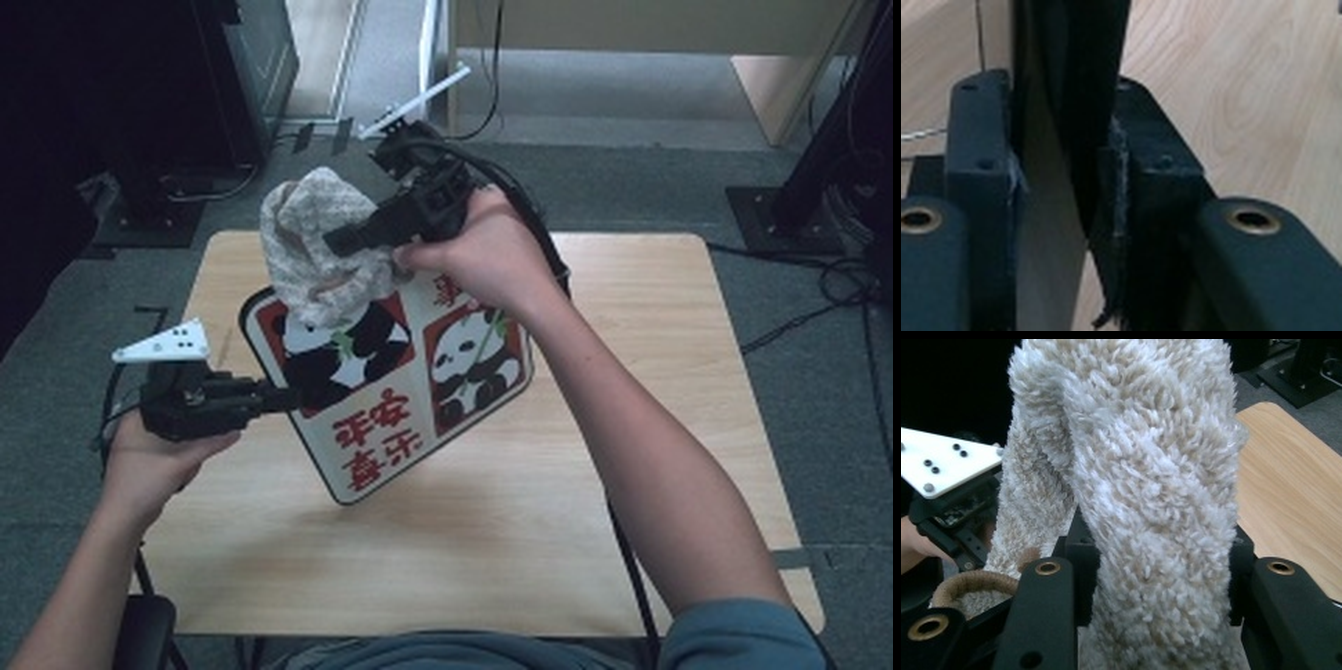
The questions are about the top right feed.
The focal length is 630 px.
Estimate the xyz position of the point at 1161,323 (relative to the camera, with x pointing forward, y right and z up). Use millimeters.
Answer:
(91, 5, -22)

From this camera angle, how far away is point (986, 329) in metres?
0.084

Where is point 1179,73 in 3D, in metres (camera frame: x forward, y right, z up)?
(0.448, 0.038, 0.064)

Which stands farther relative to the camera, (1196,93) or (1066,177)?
(1196,93)

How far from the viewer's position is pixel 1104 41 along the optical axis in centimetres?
7.5

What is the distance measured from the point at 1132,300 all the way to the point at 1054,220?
1.5cm

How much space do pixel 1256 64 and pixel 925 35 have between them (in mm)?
254

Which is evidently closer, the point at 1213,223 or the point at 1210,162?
the point at 1213,223

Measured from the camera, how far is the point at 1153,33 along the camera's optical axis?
0.465 meters

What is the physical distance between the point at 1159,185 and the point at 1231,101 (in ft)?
1.242

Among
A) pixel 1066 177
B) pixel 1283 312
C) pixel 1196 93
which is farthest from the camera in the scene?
pixel 1196 93

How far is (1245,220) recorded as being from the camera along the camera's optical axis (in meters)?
0.082

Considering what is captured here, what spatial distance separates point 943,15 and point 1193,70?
0.180m

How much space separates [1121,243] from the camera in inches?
3.40

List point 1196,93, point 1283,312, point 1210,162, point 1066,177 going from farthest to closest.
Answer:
point 1196,93 > point 1210,162 > point 1066,177 > point 1283,312

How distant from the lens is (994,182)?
0.079 meters

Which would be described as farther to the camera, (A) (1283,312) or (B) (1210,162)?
(B) (1210,162)

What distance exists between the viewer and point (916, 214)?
74 mm

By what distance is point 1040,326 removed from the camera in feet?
0.365

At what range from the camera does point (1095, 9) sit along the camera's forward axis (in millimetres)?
72

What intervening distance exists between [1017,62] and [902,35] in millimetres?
304

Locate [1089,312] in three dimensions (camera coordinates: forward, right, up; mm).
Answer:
(300, -16, -68)
